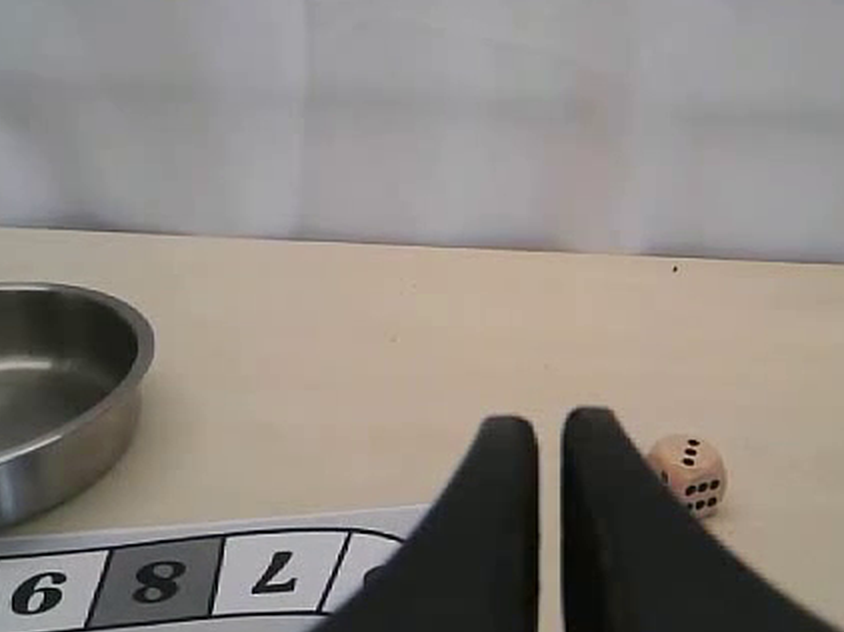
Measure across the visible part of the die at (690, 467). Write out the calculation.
Physical size ≈ 3.7 cm
Opposite edges: (662, 439), (722, 499)
Size in pixels = √((722 − 662)² + (499 − 439)²) = 85 px
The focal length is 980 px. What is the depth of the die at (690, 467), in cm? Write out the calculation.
Depth = focal length × physical size ÷ size in pixels = 980 × 3.7 ÷ 85 = 42.7 cm
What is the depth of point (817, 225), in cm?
71.6
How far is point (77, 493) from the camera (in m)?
0.452
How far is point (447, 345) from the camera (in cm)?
59.4
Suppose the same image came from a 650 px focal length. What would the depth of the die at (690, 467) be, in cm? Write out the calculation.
Depth = focal length × physical size ÷ size in pixels = 650 × 3.7 ÷ 85 = 28.3 cm
